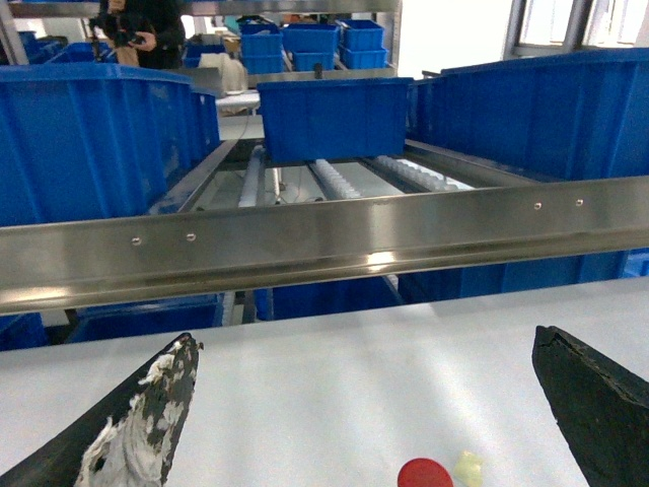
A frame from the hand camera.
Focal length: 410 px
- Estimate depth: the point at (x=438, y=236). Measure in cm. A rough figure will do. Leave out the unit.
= 50
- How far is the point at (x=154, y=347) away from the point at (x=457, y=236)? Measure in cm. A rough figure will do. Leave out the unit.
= 40
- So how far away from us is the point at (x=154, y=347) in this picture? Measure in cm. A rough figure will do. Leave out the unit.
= 52
